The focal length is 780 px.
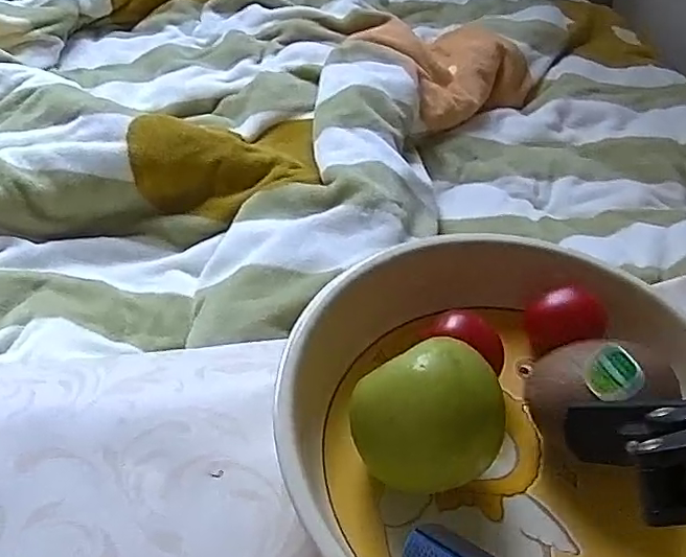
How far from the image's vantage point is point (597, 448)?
0.236m

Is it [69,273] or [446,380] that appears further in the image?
[69,273]

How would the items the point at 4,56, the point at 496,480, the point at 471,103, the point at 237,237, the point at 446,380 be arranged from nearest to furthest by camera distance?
the point at 446,380
the point at 496,480
the point at 237,237
the point at 4,56
the point at 471,103

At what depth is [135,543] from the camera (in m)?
0.240

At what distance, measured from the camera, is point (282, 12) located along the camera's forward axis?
93.7 cm

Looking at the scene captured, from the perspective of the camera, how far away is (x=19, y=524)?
23.7 cm

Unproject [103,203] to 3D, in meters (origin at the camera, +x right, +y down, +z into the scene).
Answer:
(-0.199, -0.065, 0.631)

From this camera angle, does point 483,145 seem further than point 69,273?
Yes

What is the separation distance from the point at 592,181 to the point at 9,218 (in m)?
0.574

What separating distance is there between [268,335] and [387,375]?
262 millimetres

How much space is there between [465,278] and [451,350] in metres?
0.081

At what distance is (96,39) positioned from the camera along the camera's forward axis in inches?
36.11

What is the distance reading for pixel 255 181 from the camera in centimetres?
65.7

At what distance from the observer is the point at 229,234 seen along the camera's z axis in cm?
59.2

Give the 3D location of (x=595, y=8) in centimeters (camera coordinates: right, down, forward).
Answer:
(41.8, -42.5, 114.7)

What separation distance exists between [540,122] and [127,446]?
714mm

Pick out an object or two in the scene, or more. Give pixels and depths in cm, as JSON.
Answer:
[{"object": "cream bowl", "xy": [302, 443], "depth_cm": 24.7}, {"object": "brown kiwi", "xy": [575, 387], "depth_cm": 26.5}, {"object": "green apple", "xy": [428, 427], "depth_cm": 24.1}, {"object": "floral cloth", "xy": [67, 495], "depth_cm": 24.9}]

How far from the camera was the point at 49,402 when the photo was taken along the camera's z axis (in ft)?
0.917
